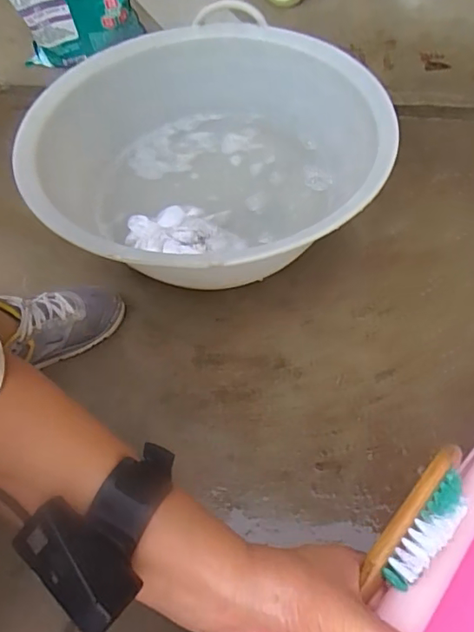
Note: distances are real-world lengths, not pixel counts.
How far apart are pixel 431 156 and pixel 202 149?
40.9 cm

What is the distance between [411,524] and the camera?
35.7cm

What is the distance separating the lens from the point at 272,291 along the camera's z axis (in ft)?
2.564

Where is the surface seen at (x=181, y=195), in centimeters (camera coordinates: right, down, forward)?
(-9.2, -19.9, 85.9)

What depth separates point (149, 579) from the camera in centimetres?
30.7

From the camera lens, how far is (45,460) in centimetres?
33.2

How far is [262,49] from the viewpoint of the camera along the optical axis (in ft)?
2.976

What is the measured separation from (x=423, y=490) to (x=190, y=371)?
15.87 inches

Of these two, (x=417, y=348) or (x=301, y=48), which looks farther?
(x=301, y=48)

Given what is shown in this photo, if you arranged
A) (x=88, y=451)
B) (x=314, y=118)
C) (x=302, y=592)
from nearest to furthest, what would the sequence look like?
(x=302, y=592)
(x=88, y=451)
(x=314, y=118)

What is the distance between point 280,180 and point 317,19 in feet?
1.772

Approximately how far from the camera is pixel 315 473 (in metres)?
0.625

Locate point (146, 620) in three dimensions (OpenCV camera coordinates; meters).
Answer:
(-0.094, 0.317, 0.553)

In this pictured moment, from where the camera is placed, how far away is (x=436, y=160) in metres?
0.914

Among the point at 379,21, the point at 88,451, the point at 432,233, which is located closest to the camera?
the point at 88,451

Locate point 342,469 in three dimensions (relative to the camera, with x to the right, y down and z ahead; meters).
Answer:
(0.126, 0.182, 0.625)

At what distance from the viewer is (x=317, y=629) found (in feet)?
0.985

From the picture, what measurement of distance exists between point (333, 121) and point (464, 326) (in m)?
0.403

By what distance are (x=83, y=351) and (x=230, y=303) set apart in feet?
0.721

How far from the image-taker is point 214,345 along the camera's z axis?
73.5 centimetres

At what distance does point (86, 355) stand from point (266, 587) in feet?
1.627

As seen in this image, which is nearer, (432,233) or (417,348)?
(417,348)

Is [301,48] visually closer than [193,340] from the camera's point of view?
No
